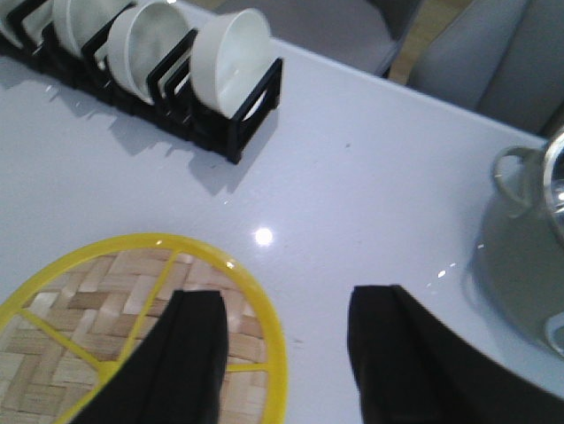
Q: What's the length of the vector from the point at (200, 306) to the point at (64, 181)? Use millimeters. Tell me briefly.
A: Going straight from the point at (200, 306) to the point at (64, 181) covers 483 millimeters.
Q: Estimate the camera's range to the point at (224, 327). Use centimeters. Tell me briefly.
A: The point at (224, 327) appears at a camera distance of 10.5 centimeters.
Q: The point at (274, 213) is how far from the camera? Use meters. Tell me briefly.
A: The distance from the camera to the point at (274, 213) is 0.521 meters.
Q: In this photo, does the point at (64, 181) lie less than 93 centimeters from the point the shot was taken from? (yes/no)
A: yes
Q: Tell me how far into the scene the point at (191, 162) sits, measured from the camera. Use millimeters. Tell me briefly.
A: The range from the camera to the point at (191, 162) is 547 millimeters.
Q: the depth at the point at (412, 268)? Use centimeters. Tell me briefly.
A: In camera coordinates, the point at (412, 268) has a depth of 50.0 centimeters.
